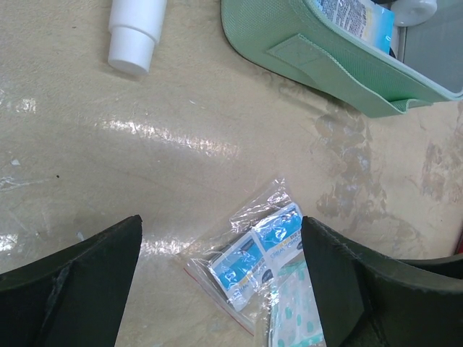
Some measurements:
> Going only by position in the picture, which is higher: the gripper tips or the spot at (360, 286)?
In the picture, the gripper tips appear higher than the spot at (360, 286).
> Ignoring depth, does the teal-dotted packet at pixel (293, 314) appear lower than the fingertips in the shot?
Yes.
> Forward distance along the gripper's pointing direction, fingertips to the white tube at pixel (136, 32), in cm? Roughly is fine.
Roughly 10 cm ahead of the tips.
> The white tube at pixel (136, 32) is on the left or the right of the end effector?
Left, judging by the image.
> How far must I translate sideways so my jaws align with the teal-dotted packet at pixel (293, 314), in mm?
Looks like 65 mm right.
